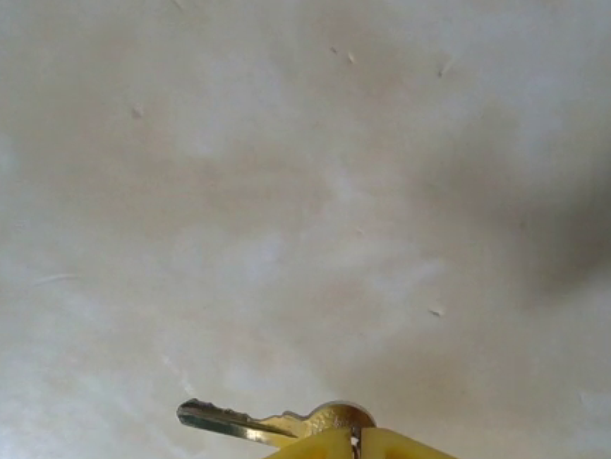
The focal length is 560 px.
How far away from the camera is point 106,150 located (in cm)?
11.2

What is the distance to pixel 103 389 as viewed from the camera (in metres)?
0.12

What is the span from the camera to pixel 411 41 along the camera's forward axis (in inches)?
3.79

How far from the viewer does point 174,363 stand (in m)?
0.12

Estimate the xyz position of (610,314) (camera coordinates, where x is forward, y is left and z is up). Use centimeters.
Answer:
(9.7, -5.6, -1.6)

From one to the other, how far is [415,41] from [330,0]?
0.054ft

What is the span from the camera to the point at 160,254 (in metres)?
0.11

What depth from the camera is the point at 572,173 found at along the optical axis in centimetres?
9.4

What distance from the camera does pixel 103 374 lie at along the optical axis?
0.400ft

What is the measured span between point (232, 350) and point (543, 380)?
0.204 feet

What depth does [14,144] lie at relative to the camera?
0.380 feet

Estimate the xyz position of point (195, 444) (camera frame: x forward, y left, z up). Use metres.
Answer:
(0.121, 0.024, -0.047)

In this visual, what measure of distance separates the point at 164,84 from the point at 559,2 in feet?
0.23

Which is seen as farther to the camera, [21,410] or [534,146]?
[21,410]

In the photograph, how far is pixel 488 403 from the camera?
0.345ft

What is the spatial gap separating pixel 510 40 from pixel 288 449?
0.248ft

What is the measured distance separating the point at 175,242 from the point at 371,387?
49 millimetres

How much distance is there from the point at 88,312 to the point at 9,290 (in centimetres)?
1.8

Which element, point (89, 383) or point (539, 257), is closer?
point (539, 257)

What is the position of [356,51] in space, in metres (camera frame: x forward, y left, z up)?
(0.098, -0.009, 0.031)

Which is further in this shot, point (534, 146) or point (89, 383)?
point (89, 383)
